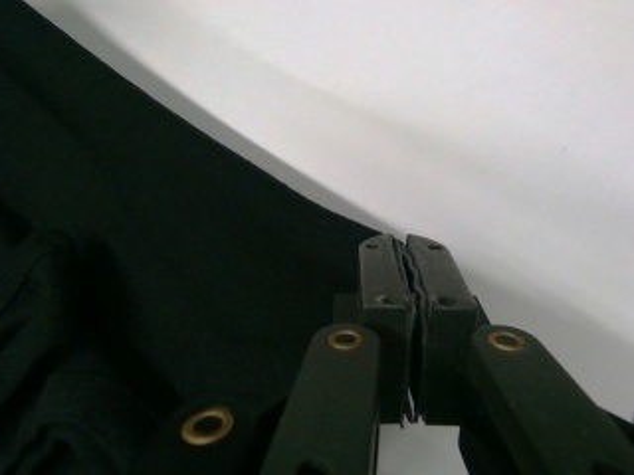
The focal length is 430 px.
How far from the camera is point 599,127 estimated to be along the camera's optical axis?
0.17 meters

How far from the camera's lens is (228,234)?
20.4 cm

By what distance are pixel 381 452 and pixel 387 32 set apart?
0.684ft

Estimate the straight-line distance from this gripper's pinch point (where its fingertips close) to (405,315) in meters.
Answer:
0.04

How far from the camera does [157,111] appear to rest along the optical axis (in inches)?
9.45

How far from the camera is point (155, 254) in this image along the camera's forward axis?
0.701 feet

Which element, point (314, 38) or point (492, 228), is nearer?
point (492, 228)

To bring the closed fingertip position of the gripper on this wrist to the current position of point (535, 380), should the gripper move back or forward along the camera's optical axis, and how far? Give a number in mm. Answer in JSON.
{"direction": "back", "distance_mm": 54}

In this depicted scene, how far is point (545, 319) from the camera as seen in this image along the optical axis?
0.489 feet

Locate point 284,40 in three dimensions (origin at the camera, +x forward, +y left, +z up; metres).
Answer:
(0.254, 0.019, 0.115)

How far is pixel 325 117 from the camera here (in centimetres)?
21.9

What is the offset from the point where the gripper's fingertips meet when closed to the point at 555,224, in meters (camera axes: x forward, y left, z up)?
(0.052, -0.076, 0.012)

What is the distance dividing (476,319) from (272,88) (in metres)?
0.20

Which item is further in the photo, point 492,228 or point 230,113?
point 230,113

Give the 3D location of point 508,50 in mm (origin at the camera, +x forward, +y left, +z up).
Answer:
(207, -96, 94)

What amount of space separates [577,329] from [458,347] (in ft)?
0.33

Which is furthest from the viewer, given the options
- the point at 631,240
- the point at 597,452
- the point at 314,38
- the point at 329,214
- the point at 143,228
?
the point at 314,38

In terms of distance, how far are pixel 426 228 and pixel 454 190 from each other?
0.02 meters

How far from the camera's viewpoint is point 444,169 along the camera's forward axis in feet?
0.62

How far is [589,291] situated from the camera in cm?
14.9

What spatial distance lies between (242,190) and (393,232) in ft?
0.25

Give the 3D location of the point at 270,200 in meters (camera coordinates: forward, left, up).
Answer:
(0.203, 0.021, 0.017)

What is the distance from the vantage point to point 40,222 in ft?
0.79

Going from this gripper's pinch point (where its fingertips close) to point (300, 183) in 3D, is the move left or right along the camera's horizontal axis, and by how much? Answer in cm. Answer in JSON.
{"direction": "left", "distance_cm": 2.7}

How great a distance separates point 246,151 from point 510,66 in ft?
0.45

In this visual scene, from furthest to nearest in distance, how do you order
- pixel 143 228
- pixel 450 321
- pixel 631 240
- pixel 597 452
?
pixel 143 228
pixel 631 240
pixel 450 321
pixel 597 452

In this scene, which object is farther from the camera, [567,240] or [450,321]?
[567,240]
